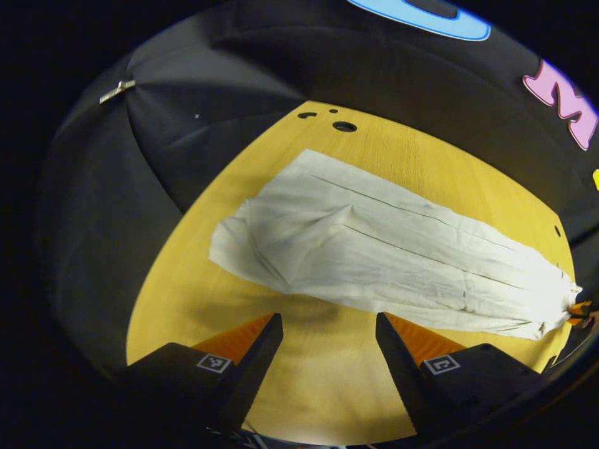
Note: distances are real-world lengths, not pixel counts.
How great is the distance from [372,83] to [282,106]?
24.4cm

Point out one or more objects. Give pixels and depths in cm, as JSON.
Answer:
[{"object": "trousers", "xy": [381, 262], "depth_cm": 19.7}]

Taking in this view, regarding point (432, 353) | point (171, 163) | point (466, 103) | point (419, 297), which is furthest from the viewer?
point (171, 163)

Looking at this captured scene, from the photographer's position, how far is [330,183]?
26.5 centimetres

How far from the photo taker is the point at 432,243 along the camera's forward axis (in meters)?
0.21

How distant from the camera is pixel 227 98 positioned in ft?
1.25

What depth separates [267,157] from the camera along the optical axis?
299 millimetres

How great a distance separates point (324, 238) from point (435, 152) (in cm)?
38.4

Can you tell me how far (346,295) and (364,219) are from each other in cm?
10.7

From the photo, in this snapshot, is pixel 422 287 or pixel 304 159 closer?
pixel 422 287

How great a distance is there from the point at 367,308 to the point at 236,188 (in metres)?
0.23

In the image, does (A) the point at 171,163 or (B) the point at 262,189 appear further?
(A) the point at 171,163

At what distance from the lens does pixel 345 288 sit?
182 mm

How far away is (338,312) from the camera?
175mm

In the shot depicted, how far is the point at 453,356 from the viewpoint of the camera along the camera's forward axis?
51 mm

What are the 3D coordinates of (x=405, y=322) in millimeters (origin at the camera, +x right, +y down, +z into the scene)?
(69, 77, 107)

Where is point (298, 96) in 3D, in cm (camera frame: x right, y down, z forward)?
(-1.9, -38.7, 43.5)

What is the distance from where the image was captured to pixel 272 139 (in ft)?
1.09
